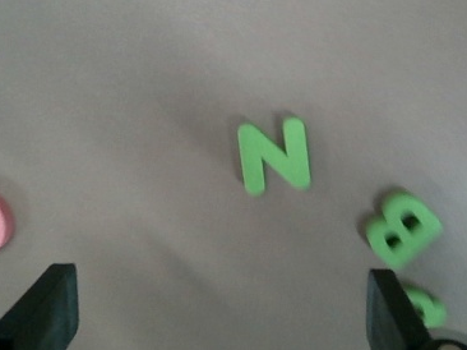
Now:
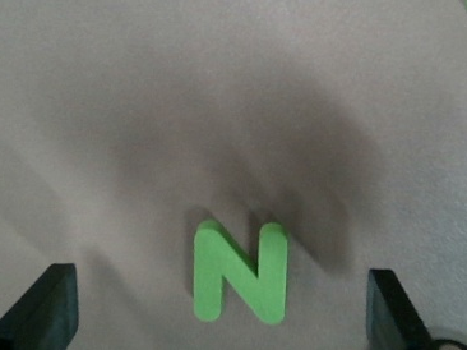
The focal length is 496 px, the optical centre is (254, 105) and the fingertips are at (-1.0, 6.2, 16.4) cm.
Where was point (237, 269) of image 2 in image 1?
[271, 151]
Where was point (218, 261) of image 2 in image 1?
[257, 147]
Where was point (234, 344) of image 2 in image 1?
[279, 208]
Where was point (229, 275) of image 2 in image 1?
[266, 156]
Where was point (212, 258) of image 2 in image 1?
[252, 146]
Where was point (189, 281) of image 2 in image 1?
[238, 170]
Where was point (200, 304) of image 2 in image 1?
[249, 182]
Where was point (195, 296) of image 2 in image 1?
[245, 177]
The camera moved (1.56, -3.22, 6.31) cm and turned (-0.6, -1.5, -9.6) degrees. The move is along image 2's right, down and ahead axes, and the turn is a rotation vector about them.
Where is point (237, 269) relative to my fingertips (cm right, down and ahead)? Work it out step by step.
In image 1: (271, 151)
Lens distortion: small
With the camera's turn undone = (271, 151) rotated by (0.6, 1.5, 9.6) degrees = (276, 149)
Disparity in y = 149 - 269 = -120 px
Pixels from centre = 149 - 105 = 44 px
Depth = (focal length * move down - pixels from centre * move ahead) / disparity = (496 * (-3.22) - 44 * 6.31) / (-120) = (-1597.12 - 277.64) / (-120) = -1874.76 / (-120) = 15.6 cm
Right of the camera = (x - centre x) * depth / focal length = (237 - 254) * 15.6 / 496 = -0.5 cm
Down from the camera = (y - centre y) * depth / focal length = (269 - 105) * 15.6 / 496 = 5.2 cm
Offset = (right, down, depth) - fingertips = (-0.5, 5.2, 15.6) - (-1.0, 6.2, 16.4) = (0.5, -1.0, -0.8) cm
Would closing now pinch that exact spot? maybe
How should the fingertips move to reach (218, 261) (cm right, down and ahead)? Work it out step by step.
In image 1: (257, 147)
Lens distortion: small
With the camera's turn undone = (257, 147) rotated by (0.6, 1.5, 9.6) degrees = (263, 143)
Disparity in y = 143 - 261 = -118 px
Pixels from centre = 143 - 105 = 38 px
Depth = (focal length * move down - pixels from centre * move ahead) / disparity = (496 * (-3.22) - 38 * 6.31) / (-118) = (-1597.12 - 239.78) / (-118) = -1836.9 / (-118) = 15.6 cm
Right of the camera = (x - centre x) * depth / focal length = (218 - 254) * 15.6 / 496 = -1.1 cm
Down from the camera = (y - centre y) * depth / focal length = (261 - 105) * 15.6 / 496 = 4.9 cm
Offset = (right, down, depth) - fingertips = (-1.1, 4.9, 15.6) - (-1.0, 6.2, 16.4) = (-0.1, -1.3, -0.8) cm
Would closing now pinch that exact spot? maybe
